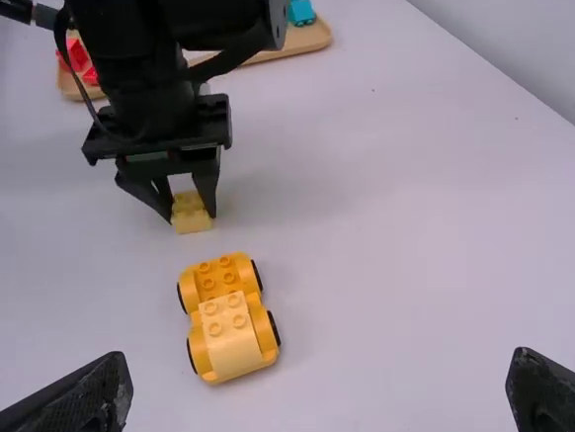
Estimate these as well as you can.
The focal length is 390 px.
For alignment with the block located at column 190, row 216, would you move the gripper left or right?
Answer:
Left.
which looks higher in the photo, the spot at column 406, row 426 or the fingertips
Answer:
The fingertips.
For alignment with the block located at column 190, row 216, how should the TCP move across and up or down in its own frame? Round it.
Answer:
Left by 0.11 m; down by 0.06 m.
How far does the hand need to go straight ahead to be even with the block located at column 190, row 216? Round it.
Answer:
0.24 m.
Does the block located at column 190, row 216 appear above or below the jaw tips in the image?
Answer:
Above.
